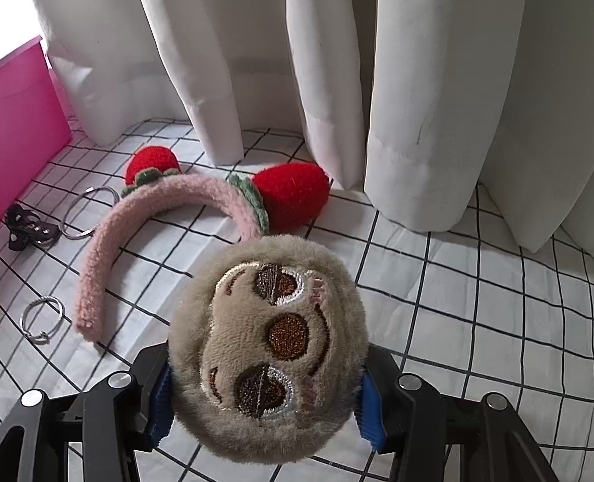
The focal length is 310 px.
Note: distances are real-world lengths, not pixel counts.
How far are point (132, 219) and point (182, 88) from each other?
0.124 m

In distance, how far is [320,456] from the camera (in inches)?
5.66

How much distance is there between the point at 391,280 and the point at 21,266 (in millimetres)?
350

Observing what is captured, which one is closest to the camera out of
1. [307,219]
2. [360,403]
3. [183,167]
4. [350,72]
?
[360,403]

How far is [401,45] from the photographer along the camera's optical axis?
144 mm

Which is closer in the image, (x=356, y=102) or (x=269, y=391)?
(x=269, y=391)

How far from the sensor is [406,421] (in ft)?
0.211

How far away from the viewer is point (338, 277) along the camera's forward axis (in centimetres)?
9.7

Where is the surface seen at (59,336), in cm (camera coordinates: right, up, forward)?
(-18.5, -7.5, 18.4)

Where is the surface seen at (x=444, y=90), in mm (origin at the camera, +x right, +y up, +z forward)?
(88, 88, 152)

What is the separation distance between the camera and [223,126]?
0.876 ft

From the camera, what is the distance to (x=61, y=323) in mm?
191

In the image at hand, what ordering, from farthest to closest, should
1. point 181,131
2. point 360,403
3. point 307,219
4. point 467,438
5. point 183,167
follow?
1. point 181,131
2. point 183,167
3. point 307,219
4. point 360,403
5. point 467,438

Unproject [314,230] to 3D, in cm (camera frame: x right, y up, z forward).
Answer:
(1.4, 0.8, 24.4)

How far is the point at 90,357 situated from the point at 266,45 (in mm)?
314

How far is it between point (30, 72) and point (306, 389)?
471mm

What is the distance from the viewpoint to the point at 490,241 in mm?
233

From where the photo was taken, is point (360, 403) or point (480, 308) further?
point (480, 308)

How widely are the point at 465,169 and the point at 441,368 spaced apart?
0.137 metres

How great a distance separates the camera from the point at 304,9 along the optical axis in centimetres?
15.8

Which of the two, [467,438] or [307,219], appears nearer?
[467,438]

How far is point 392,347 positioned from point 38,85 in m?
0.504

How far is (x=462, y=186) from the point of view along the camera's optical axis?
20.9cm
